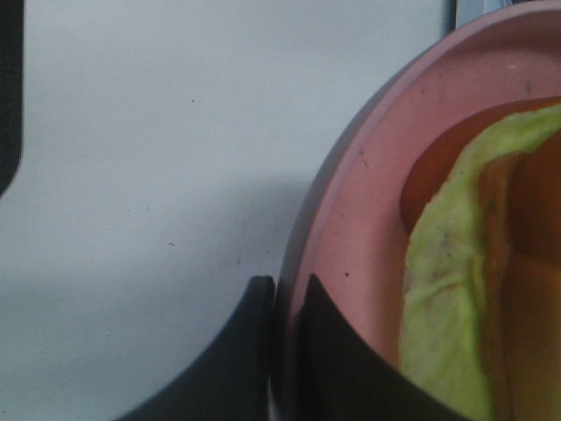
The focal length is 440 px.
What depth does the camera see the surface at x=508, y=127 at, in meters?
0.141 m.
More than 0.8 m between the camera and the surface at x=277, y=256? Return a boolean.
False
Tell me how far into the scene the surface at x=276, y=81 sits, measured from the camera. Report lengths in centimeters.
34.0 cm.
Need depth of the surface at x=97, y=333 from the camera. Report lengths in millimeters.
281 mm.
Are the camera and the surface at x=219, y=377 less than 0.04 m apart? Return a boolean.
False
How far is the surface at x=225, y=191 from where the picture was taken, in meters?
0.322 m.
